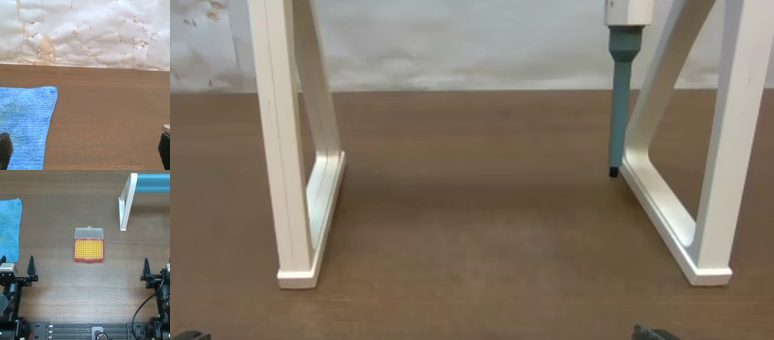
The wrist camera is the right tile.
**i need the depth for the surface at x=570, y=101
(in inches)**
24.4 inches.

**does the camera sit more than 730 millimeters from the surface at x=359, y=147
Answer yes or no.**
No.

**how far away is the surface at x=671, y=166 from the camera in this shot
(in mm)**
501 millimeters.

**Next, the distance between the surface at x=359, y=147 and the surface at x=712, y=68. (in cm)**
45.7 centimeters.

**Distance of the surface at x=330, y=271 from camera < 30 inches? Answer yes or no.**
Yes.

